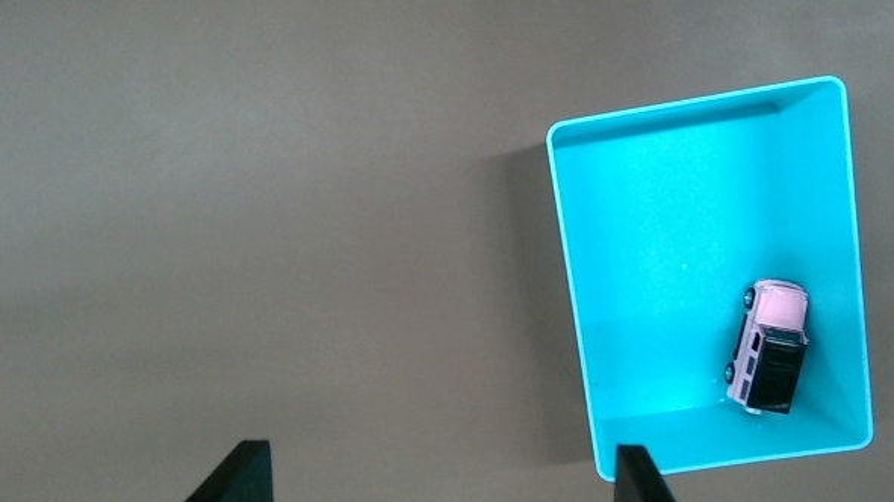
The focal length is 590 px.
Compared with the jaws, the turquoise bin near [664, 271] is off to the right.
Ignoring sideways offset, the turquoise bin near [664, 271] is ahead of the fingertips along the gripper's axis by 37.6 centimeters.
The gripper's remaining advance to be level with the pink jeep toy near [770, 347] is 31.5 centimeters.
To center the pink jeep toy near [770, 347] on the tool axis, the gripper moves 24.9 centimeters right and 6.3 centimeters down.
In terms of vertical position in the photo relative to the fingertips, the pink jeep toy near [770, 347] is further up.
